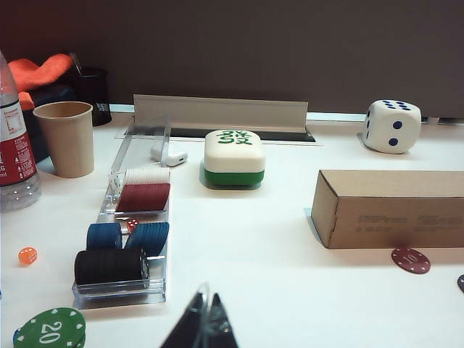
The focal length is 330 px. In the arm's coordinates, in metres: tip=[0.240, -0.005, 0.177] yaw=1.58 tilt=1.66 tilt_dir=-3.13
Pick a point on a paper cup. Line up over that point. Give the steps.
Paper cup: at (65, 121)
Spot straight below the gripper: below the picture
Error right in the picture ≈ -0.219 m
Error up in the picture ≈ 0.350 m
Picture right, in the arm's axes = (cos(yaw), sin(yaw)) = (cos(1.58), sin(1.58)) = (-0.009, 1.000)
Picture up, in the arm's axes = (-sin(yaw), cos(yaw)) = (-1.000, -0.009)
Move = error right × picture right + error up × picture up = -0.219 × (-0.009, 1.000) + 0.350 × (-1.000, -0.009) = (-0.348, -0.222) m
New position = tip + move = (0.240, -0.005) + (-0.348, -0.222) = (-0.108, -0.227) m
Distance to move = √((-0.348)² + (-0.222)²) = 0.413 m
Lined up before moving (within 0.02 m)? 0.413 ≥ 0.02, so no
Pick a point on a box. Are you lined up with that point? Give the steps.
Box: at (363, 208)
Spot straight below the gripper: below the picture
Error right in the picture ≈ 0.140 m
Error up in the picture ≈ 0.233 m
Picture right, in the arm's axes = (cos(yaw), sin(yaw)) = (cos(1.58), sin(1.58)) = (-0.009, 1.000)
Picture up, in the arm's axes = (-sin(yaw), cos(yaw)) = (-1.000, -0.009)
Move = error right × picture right + error up × picture up = 0.140 × (-0.009, 1.000) + 0.233 × (-1.000, -0.009) = (-0.234, 0.138) m
New position = tip + move = (0.240, -0.005) + (-0.234, 0.138) = (0.006, 0.133) m
Distance to move = √((-0.234)² + 0.138²) = 0.272 m
Lined up (within 0.02 m)? 0.272 ≥ 0.02, so no
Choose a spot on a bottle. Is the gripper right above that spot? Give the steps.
Bottle: at (19, 183)
Spot straight below the gripper: below the picture
Error right in the picture ≈ -0.250 m
Error up in the picture ≈ 0.280 m
Picture right, in the arm's axes = (cos(yaw), sin(yaw)) = (cos(1.58), sin(1.58)) = (-0.009, 1.000)
Picture up, in the arm's axes = (-sin(yaw), cos(yaw)) = (-1.000, -0.009)
Move = error right × picture right + error up × picture up = -0.250 × (-0.009, 1.000) + 0.280 × (-1.000, -0.009) = (-0.278, -0.253) m
New position = tip + move = (0.240, -0.005) + (-0.278, -0.253) = (-0.038, -0.258) m
Distance to move = √((-0.278)² + (-0.253)²) = 0.376 m
Lined up (within 0.02 m)? 0.376 ≥ 0.02, so no
